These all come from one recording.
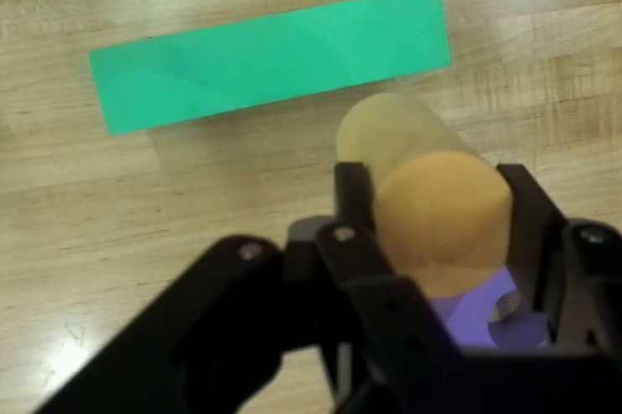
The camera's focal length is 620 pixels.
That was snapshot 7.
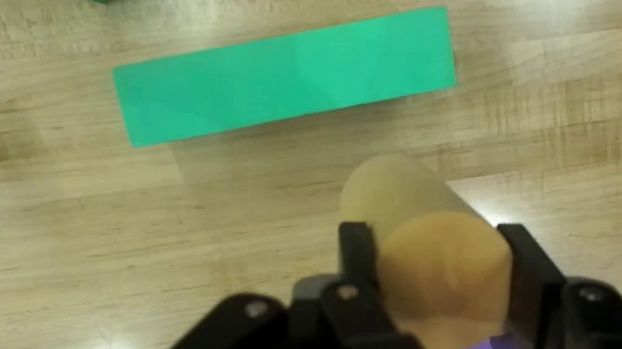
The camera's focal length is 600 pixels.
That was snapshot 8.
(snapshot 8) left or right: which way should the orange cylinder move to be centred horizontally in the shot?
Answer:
left
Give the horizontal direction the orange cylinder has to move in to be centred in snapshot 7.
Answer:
left
